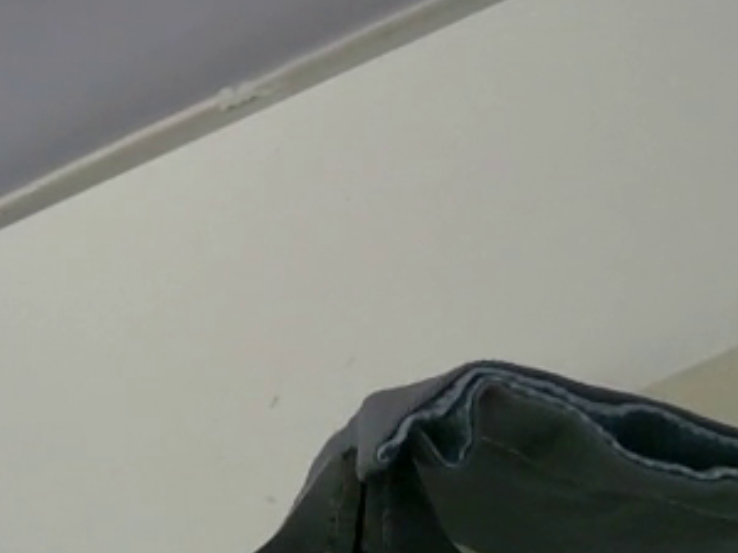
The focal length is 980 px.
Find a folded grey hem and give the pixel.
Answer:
(650,490)

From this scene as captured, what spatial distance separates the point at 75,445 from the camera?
55.1 cm

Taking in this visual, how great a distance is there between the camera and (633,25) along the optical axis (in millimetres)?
478

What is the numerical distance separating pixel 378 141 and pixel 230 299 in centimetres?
11.7

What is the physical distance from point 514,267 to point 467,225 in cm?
3.8

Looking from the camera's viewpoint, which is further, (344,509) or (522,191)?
(522,191)

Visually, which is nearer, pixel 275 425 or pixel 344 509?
pixel 344 509

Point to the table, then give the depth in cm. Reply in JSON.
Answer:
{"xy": [650, 166], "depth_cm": 43.6}

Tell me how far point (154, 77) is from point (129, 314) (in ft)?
0.491

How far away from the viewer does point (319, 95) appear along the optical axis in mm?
580

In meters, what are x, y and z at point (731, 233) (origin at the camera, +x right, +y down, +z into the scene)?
(0.150, -0.018, 0.400)

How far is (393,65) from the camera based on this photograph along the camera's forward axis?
1.828ft

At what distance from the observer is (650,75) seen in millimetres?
459

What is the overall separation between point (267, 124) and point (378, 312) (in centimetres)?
17.1

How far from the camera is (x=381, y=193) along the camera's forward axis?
51.2 centimetres

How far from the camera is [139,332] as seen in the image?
0.566 meters

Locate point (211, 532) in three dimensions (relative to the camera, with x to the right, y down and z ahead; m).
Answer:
(-0.077, 0.124, 0.471)

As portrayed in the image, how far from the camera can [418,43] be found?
0.556 metres

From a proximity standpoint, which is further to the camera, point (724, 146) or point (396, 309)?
point (396, 309)
